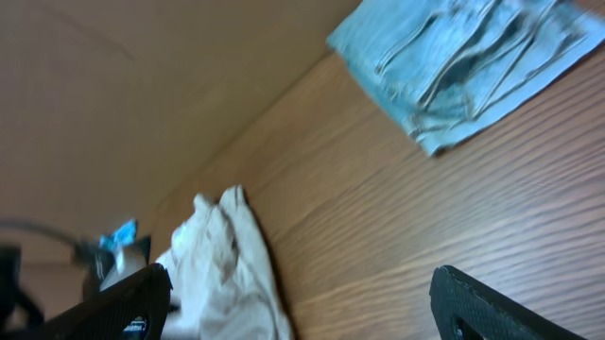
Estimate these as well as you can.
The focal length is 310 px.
### For alignment with the shorts at 223,260, what lateral step should the arm take?
Options: left by 5 in | right by 5 in
left by 5 in

### Depth reading at the shorts at 223,260?
Options: 11 in | 20 in
20 in

